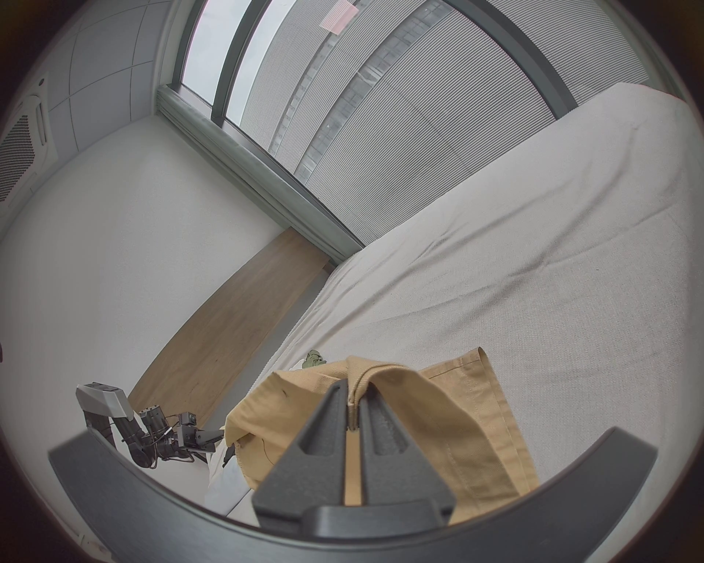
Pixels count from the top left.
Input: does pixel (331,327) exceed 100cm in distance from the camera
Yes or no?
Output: No
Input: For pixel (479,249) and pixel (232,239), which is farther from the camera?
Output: Pixel (232,239)
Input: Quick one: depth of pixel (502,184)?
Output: Approximately 39.7cm
